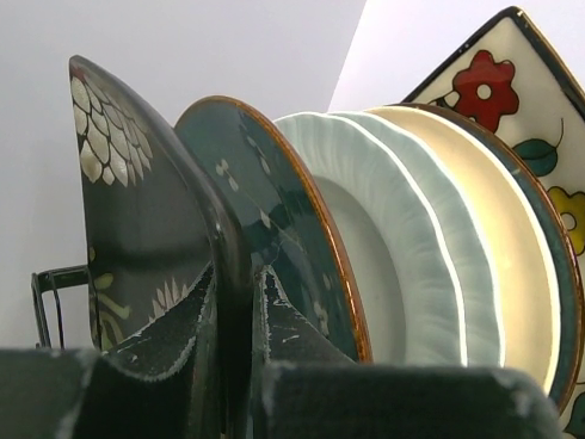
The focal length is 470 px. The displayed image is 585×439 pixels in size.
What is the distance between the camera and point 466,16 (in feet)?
2.187

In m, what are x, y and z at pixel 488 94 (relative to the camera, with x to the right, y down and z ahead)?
(0.108, -0.069, 0.263)

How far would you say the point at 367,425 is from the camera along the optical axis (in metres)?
0.033

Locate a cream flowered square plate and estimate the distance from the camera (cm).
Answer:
(562,167), 23.4 cm

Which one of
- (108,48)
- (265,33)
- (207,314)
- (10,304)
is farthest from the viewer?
(265,33)

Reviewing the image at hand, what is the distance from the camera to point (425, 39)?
0.705 m

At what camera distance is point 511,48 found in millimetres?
246

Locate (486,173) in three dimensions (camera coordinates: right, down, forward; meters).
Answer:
(0.085, -0.020, 0.210)

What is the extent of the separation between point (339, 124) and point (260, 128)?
56 millimetres

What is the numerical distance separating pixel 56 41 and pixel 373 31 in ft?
1.825

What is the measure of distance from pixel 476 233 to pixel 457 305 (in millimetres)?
32

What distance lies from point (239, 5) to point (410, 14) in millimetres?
353

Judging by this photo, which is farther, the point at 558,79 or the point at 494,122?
the point at 494,122

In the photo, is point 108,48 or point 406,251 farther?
point 108,48

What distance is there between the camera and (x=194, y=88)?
1.448 ft

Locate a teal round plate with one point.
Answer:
[264,214]

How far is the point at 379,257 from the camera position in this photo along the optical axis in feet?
0.677

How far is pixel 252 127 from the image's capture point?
0.586 ft

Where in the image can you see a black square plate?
(133, 203)

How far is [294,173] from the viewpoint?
156 millimetres
